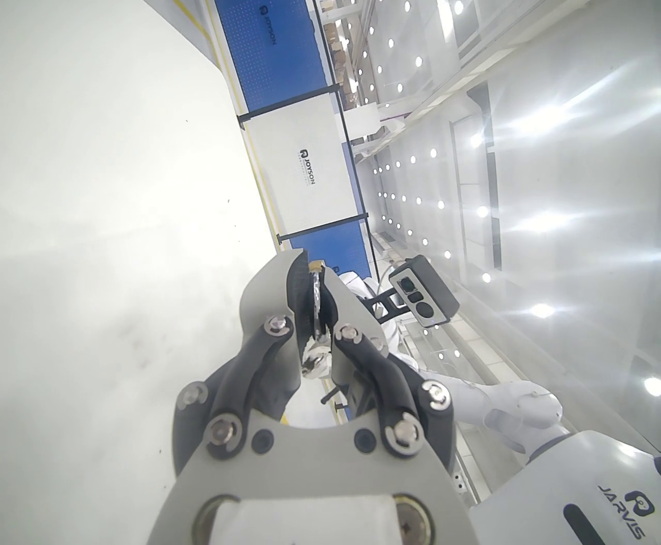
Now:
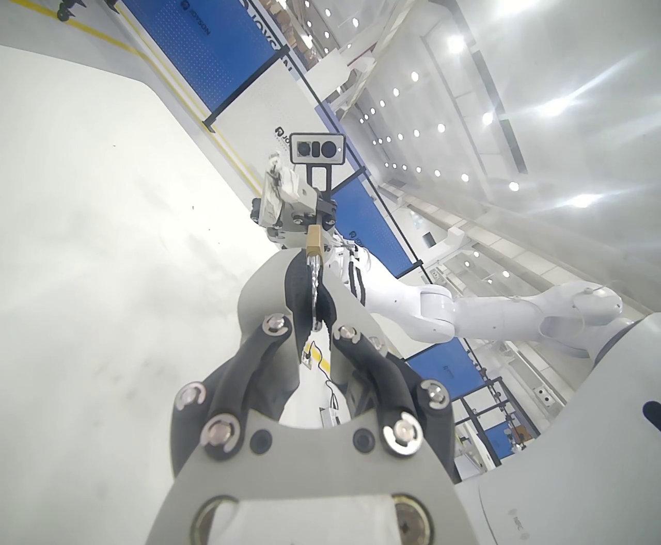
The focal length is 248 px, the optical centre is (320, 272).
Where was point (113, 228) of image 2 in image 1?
[168, 197]
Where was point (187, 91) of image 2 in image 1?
[233, 83]
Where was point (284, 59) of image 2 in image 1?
[332, 94]
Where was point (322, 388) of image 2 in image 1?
hidden
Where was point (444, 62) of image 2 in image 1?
[462, 151]
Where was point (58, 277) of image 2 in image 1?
[115, 227]
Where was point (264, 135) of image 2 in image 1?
[289, 151]
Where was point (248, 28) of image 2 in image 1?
[309, 53]
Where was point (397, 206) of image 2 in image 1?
[381, 257]
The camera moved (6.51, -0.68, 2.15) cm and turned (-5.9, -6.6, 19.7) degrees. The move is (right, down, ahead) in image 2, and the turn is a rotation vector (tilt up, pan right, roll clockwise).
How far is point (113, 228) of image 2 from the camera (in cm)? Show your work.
Match in image 1: (168, 197)
Lens distortion: too large to triangulate
Depth ~ 26.1 cm
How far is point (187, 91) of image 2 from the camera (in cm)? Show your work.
Match in image 1: (233, 83)
Lens distortion: too large to triangulate
Depth ~ 246.2 cm
